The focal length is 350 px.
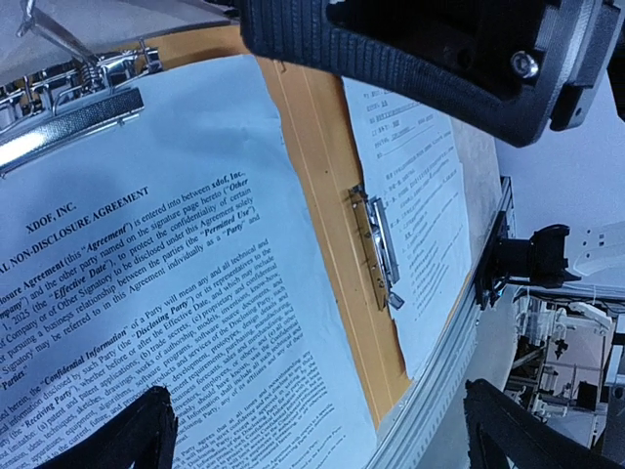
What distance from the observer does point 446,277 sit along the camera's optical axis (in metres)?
0.347

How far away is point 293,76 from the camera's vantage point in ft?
0.591

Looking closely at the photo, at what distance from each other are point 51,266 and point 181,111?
0.078 metres

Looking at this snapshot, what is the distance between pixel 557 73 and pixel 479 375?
59.2 centimetres

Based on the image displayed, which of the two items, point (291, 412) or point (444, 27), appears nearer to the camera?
point (444, 27)

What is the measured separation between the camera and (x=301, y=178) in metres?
0.187

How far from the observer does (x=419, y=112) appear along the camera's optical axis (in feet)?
0.947

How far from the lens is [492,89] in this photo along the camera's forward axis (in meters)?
0.069

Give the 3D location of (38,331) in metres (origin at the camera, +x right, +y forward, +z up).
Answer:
(-0.096, 0.091, -0.034)

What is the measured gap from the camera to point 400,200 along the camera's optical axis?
260 mm

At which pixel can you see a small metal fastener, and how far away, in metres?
(376, 245), 0.227 metres

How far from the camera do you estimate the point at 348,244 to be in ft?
0.723

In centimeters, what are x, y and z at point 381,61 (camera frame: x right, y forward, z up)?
(1.4, 6.3, 3.5)

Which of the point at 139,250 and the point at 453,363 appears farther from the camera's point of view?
the point at 453,363

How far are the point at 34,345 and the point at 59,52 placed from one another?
0.355ft

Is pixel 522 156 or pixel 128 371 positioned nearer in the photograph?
pixel 128 371

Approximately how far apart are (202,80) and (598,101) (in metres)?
0.647

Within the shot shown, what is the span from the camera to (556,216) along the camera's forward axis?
1.996ft
